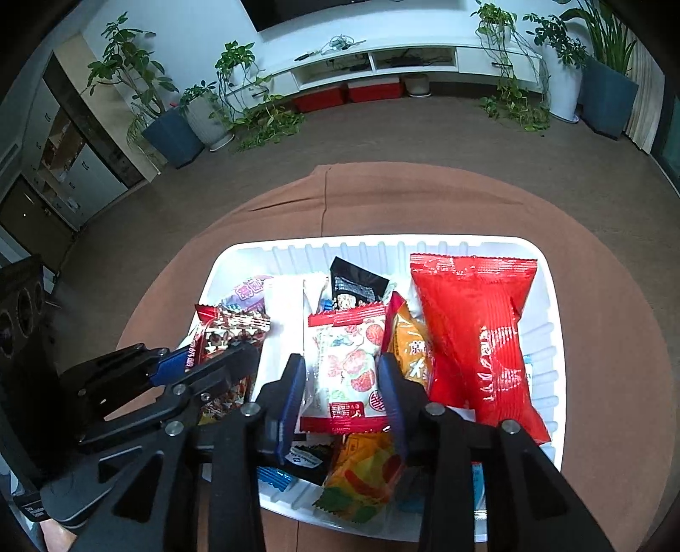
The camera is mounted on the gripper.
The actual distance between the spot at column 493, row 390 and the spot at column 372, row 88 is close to 189.3 centimetres.
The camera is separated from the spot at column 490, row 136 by 98.2 centimetres.
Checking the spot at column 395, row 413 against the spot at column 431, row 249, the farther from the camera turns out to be the spot at column 431, row 249.
